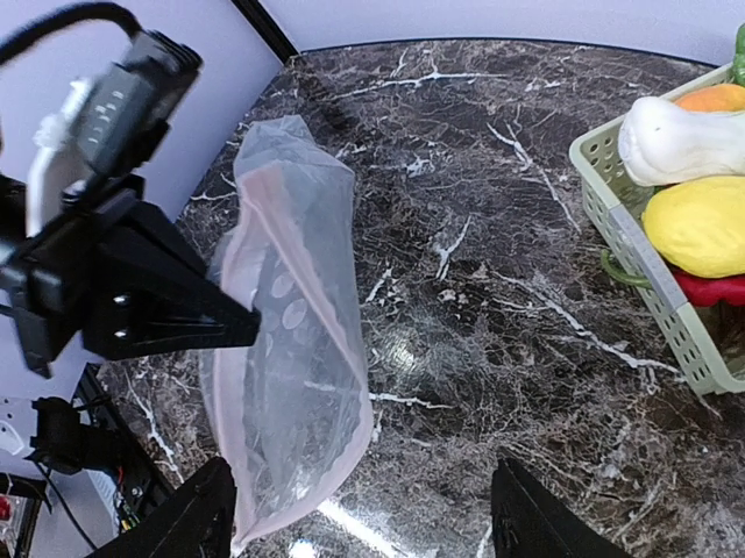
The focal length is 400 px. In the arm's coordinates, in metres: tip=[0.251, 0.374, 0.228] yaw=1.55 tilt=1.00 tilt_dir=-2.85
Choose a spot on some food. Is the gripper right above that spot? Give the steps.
Food: pixel (694, 220)
Going straight down, the gripper lands at: (489, 468)
Gap right in the image: about 0.157 m
Gap up in the image: about 0.111 m
Image right, in the arm's axes = (cos(yaw), sin(yaw)) = (cos(1.55), sin(1.55)) = (0.021, 1.000)
Image up, in the arm's axes = (-sin(yaw), cos(yaw)) = (-1.000, 0.021)
Move = gap right * image right + gap up * image up = 0.157 * (0.021, 1.000) + 0.111 * (-1.000, 0.021) = (-0.108, 0.159) m
New position = tip + move = (0.251, 0.374) + (-0.108, 0.159) = (0.143, 0.533) m
Length of the move = sqrt((-0.108)^2 + 0.159^2) = 0.192 m
Lined up (within 0.02 m)? 0.192 >= 0.02, so no
